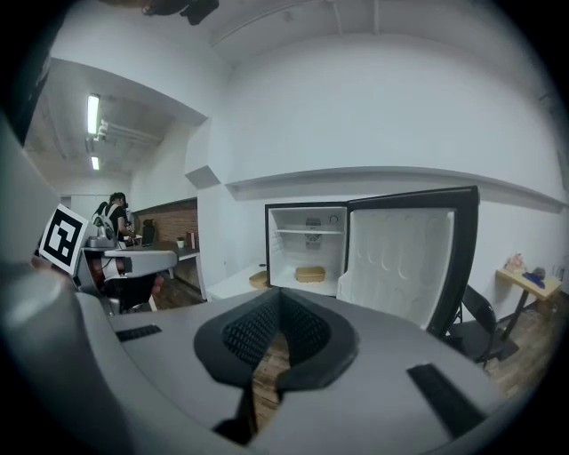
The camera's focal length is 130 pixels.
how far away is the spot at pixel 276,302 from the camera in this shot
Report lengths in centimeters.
9.4 centimeters.

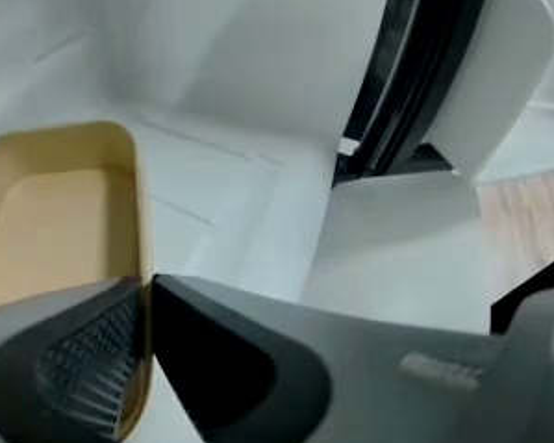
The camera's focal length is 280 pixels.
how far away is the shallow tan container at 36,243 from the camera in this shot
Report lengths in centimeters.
12.3 centimeters.

